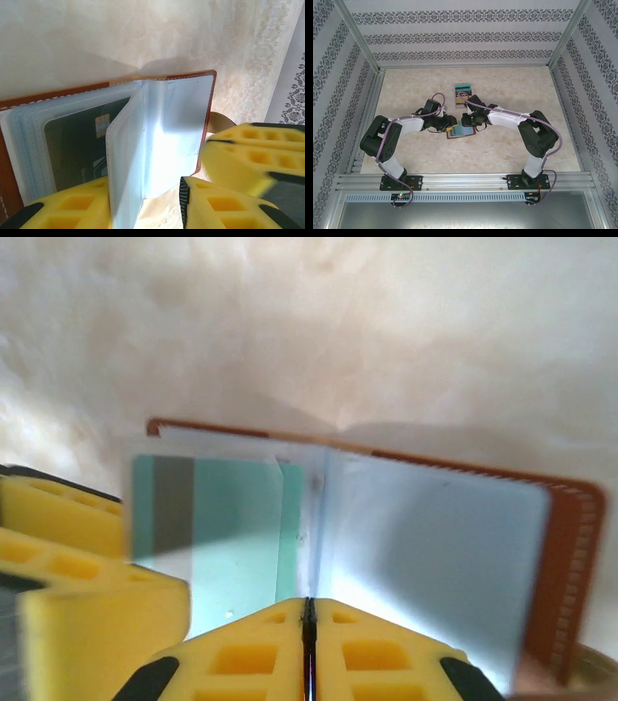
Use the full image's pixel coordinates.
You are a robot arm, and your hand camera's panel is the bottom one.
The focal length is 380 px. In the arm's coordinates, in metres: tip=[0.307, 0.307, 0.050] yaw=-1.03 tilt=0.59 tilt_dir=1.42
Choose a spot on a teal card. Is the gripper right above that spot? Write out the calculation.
Teal card: at (227, 527)
Where the gripper would land: (347, 583)
Offset right in the picture ~ -0.039 m
Offset up in the picture ~ 0.014 m
Picture right, in the arm's axes = (cos(yaw), sin(yaw)) = (cos(-1.03), sin(-1.03)) = (0.515, -0.857)
Picture up, in the arm's axes = (-sin(yaw), cos(yaw)) = (0.857, 0.515)
Move = offset right * picture right + offset up * picture up = -0.039 * (0.515, -0.857) + 0.014 * (0.857, 0.515) = (-0.008, 0.041) m
New position = tip + move = (0.307, 0.307) + (-0.008, 0.041) = (0.299, 0.348) m
Distance to move = sqrt((-0.008)**2 + 0.041**2) = 0.042 m
Lined up (within 0.02 m)? 0.042 >= 0.02, so no
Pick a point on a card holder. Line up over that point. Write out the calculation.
Card holder: at (570, 556)
Where the gripper would land: (347, 583)
Offset right in the picture ~ 0.056 m
Offset up in the picture ~ 0.015 m
Picture right, in the arm's axes = (cos(yaw), sin(yaw)) = (cos(-1.03), sin(-1.03)) = (0.515, -0.857)
Picture up, in the arm's axes = (-sin(yaw), cos(yaw)) = (0.857, 0.515)
Move = offset right * picture right + offset up * picture up = 0.056 * (0.515, -0.857) + 0.015 * (0.857, 0.515) = (0.042, -0.040) m
New position = tip + move = (0.307, 0.307) + (0.042, -0.040) = (0.349, 0.267) m
Distance to move = sqrt(0.042**2 + (-0.040)**2) = 0.058 m
Lined up to begin with (within 0.02 m)? 0.058 >= 0.02, so no
